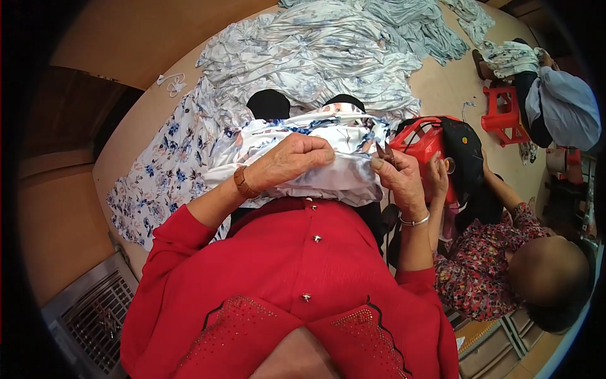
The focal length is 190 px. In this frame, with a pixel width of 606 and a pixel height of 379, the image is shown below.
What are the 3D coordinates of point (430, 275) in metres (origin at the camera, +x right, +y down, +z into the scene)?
(0.221, 0.151, 0.297)

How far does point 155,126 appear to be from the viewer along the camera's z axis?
72.9 centimetres

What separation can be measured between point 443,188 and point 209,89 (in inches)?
38.35

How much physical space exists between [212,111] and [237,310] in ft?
2.72

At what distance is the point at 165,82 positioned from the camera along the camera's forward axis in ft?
2.24

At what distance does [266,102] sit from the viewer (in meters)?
0.40

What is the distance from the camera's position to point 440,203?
1.588ft

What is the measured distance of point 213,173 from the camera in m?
0.32

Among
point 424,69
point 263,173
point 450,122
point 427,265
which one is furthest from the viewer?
point 424,69

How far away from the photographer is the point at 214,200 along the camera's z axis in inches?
9.28

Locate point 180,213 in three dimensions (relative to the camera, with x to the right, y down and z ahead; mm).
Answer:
(-202, 27, 241)

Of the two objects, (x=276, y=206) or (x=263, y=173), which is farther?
(x=276, y=206)

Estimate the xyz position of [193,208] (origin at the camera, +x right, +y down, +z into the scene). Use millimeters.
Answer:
(-175, 18, 242)

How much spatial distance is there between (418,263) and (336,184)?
0.21 meters

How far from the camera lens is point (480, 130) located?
30.58 inches

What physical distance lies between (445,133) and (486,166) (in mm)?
241

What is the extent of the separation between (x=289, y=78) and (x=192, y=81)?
0.55 m

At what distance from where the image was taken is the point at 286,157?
0.23 meters

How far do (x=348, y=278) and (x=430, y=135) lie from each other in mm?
590

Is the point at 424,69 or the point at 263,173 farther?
the point at 424,69

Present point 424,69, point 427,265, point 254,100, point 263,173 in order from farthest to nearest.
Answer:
point 424,69, point 254,100, point 427,265, point 263,173

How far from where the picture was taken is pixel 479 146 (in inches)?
17.31
